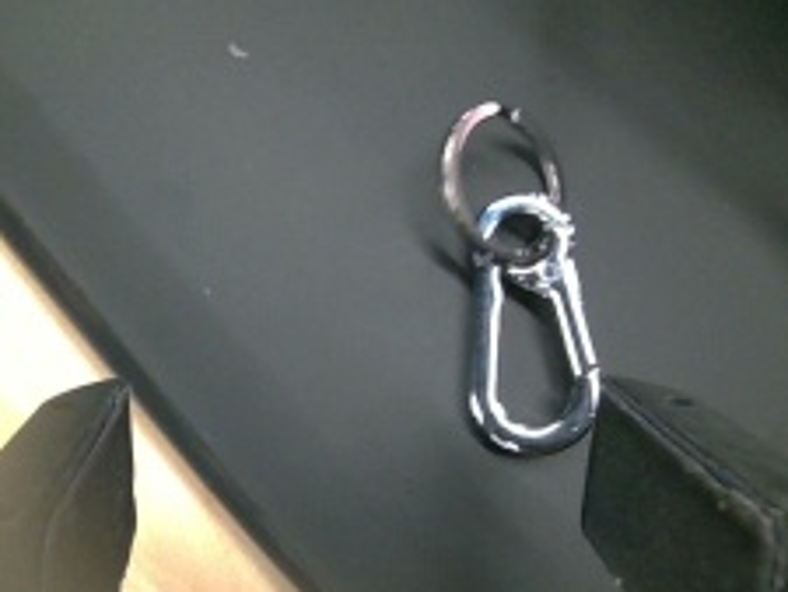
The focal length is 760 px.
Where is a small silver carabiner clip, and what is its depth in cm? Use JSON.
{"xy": [534, 267], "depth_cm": 14.5}
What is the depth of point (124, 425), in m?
0.095
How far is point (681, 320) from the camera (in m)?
0.148
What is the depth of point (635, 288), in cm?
14.9
